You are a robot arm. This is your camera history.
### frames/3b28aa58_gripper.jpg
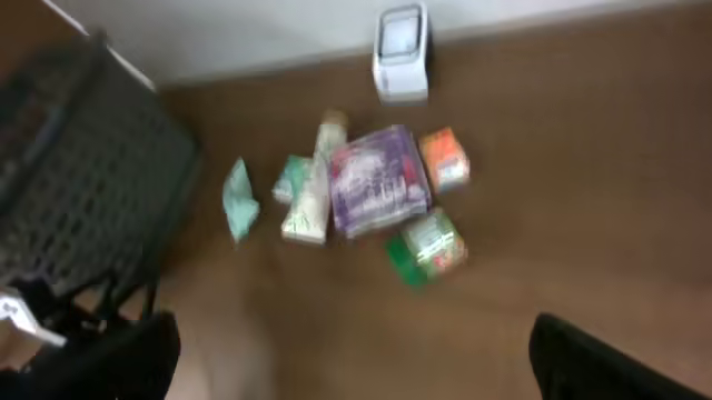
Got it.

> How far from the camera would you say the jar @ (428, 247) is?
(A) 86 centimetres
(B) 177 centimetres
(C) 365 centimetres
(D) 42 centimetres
(D) 42 centimetres
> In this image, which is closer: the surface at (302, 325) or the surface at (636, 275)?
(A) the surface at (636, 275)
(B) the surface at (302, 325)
(A) the surface at (636, 275)
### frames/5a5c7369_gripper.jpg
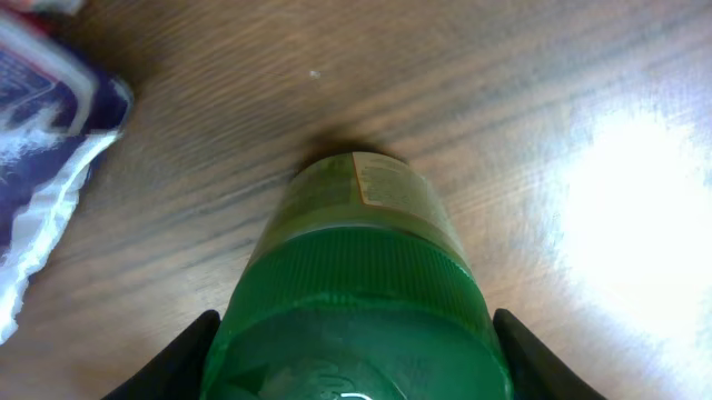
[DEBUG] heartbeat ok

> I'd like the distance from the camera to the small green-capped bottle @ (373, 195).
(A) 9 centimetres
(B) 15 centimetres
(A) 9 centimetres
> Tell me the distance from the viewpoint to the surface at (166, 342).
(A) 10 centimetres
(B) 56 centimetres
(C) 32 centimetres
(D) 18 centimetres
(D) 18 centimetres
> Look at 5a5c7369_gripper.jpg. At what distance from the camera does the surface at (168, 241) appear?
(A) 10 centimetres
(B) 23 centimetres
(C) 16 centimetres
(C) 16 centimetres
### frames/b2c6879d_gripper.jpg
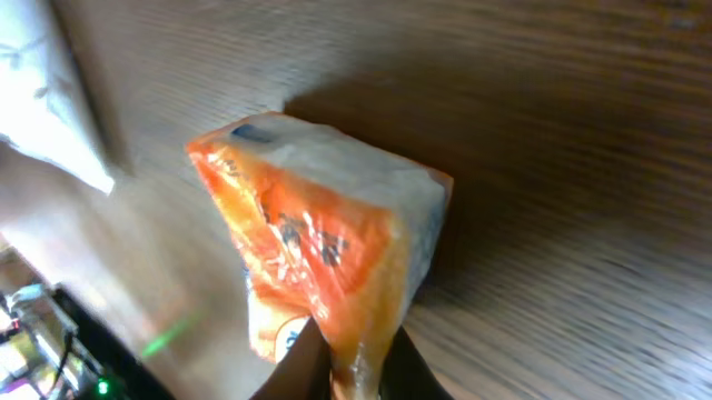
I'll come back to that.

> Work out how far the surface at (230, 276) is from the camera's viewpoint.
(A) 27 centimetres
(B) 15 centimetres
(B) 15 centimetres
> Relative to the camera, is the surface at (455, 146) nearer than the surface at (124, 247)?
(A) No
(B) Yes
(B) Yes
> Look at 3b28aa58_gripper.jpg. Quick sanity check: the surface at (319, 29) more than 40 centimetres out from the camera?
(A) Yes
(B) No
(A) Yes
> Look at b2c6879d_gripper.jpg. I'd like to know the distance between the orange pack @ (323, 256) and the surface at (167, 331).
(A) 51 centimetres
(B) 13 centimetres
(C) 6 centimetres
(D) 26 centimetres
(D) 26 centimetres
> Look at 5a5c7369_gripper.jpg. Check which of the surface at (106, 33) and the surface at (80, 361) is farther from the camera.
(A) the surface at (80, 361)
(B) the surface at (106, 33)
(A) the surface at (80, 361)
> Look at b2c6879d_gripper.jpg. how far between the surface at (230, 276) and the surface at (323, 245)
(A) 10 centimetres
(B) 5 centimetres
(A) 10 centimetres
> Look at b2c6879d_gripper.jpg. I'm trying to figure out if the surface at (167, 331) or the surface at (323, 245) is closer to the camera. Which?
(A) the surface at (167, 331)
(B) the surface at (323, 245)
(B) the surface at (323, 245)
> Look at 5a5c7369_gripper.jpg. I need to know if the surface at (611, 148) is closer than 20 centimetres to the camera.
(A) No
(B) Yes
(B) Yes
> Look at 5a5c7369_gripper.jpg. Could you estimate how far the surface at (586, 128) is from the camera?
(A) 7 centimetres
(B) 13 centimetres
(B) 13 centimetres
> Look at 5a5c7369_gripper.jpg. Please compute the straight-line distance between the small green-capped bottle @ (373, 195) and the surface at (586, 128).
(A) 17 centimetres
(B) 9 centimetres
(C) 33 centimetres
(B) 9 centimetres
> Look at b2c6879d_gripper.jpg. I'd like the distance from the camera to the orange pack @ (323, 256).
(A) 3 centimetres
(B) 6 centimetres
(B) 6 centimetres
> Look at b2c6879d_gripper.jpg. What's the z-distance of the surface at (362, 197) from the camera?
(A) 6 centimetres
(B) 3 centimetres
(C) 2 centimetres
(A) 6 centimetres
